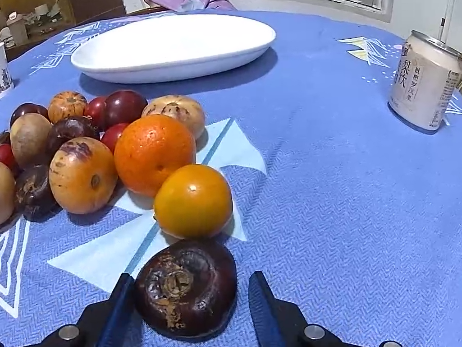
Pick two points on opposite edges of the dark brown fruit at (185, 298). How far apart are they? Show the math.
True size ≈ 4.3 cm
Edges: (185, 239), (185, 340)
Size in pixels = 340 - 239 = 101 px
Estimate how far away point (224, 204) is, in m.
0.128
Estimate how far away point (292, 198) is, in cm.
15.9
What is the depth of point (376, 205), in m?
0.149
